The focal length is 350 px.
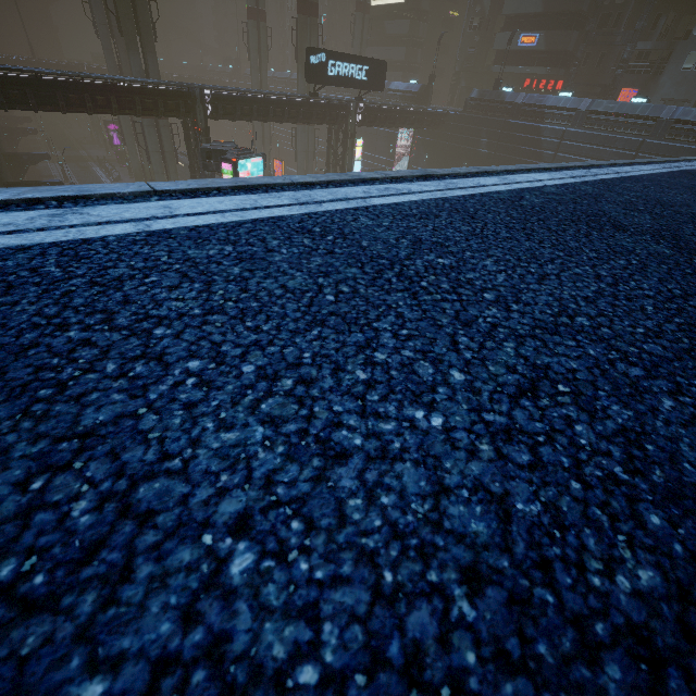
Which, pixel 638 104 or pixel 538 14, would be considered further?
pixel 538 14

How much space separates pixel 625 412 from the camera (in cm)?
119

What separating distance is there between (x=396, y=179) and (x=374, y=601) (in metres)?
4.29

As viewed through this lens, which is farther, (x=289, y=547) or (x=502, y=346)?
(x=502, y=346)

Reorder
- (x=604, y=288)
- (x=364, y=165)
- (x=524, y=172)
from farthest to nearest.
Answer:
(x=364, y=165) > (x=524, y=172) > (x=604, y=288)

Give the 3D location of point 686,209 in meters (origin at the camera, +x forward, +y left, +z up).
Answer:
(4.26, -4.15, 1.70)

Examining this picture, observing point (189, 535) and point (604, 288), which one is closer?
point (189, 535)

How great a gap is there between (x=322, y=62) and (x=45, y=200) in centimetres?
3018

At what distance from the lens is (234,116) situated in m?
26.0

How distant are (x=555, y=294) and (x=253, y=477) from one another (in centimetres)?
183

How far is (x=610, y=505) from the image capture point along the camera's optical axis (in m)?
0.90

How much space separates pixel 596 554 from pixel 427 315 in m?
1.03

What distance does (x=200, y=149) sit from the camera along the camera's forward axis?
20.7 meters

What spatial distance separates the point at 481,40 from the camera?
4309cm

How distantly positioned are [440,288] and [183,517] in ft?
4.99

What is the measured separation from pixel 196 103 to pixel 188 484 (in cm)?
3087

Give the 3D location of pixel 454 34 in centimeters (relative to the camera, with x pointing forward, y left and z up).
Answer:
(5566, -1696, 5018)

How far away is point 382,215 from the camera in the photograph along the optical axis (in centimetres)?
280

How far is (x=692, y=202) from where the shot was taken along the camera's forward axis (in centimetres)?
468

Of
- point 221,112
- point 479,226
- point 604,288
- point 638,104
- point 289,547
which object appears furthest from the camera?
point 638,104

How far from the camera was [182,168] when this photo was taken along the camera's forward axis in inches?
1623

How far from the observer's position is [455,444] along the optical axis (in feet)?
3.31

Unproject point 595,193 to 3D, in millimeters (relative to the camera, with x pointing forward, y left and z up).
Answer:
(4578, -3255, 2039)
